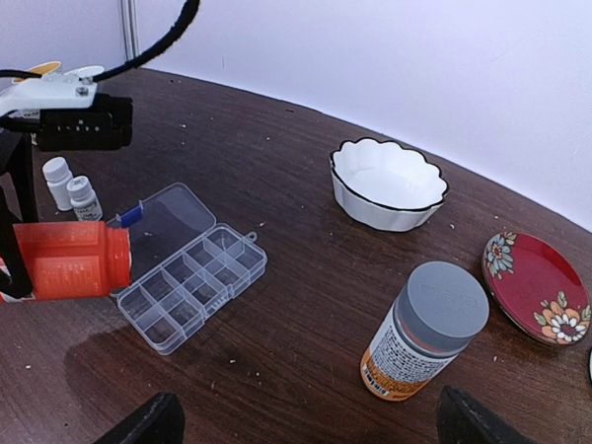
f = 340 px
For reaching the bottle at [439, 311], does the white bowl at [386, 185] go up or down in the picture? Answer: down
To drag the red plate at [538, 288] across to the white bowl at [386, 185], does it go up or down in the image? Answer: up
Looking at this image, would you say the gripper sits to the right of the bottle? Write 1 for yes and 0 for no. Answer: 0
The bottle is the target. Which way does the red plate at [538, 288] have to move in the image to reach it, right or left? Answer: left
Seen from the camera, does the bottle have to move closer or farther to get over to the white bowl at [386, 185]? Answer: farther
What is the depth of the red plate at [538, 288] relative to the bottle, as seen from the camera: closer or farther? Answer: farther
Along the horizontal axis, is the end effector right of the white bowl at [386, 185]? Write 1 for yes and 0 for no. Answer: 0
